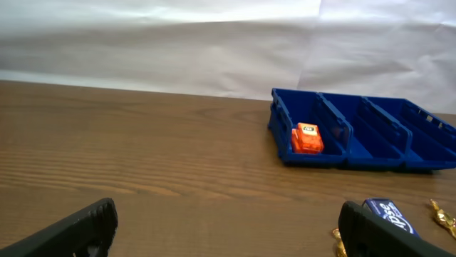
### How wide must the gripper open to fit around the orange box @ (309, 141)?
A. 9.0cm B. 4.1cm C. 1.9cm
B

